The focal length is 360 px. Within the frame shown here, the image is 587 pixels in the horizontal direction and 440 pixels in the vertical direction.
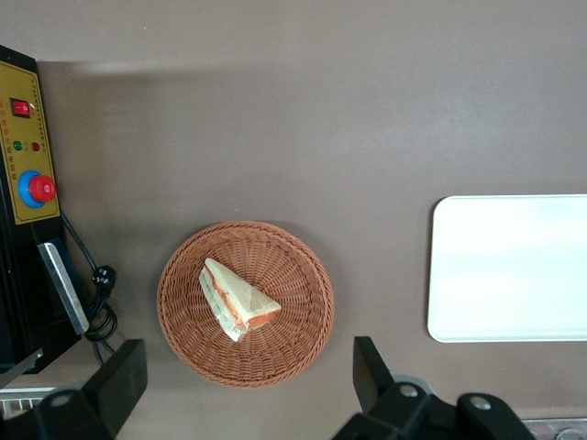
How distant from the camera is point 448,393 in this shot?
2.178 ft

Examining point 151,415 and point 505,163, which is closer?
point 505,163

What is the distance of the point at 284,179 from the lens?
60.5cm

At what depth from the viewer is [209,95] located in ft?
1.920

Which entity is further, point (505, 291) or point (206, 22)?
point (505, 291)

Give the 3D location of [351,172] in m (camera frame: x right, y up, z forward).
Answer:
(0.094, 0.088, 0.601)

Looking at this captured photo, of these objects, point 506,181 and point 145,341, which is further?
point 145,341

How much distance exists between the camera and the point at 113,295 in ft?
2.116

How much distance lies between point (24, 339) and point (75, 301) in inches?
3.21

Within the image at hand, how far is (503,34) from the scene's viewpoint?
56.2cm

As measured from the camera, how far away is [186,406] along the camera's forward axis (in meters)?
0.679

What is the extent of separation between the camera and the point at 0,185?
0.482 m

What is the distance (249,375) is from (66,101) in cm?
56.1

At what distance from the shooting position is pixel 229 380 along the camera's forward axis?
2.021ft

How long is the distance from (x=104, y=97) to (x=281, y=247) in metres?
0.386

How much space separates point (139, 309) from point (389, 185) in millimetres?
498

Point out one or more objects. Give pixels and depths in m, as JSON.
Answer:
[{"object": "basket", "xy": [293, 348], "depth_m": 0.628}]

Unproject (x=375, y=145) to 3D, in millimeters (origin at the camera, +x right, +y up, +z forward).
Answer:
(133, 133, 593)
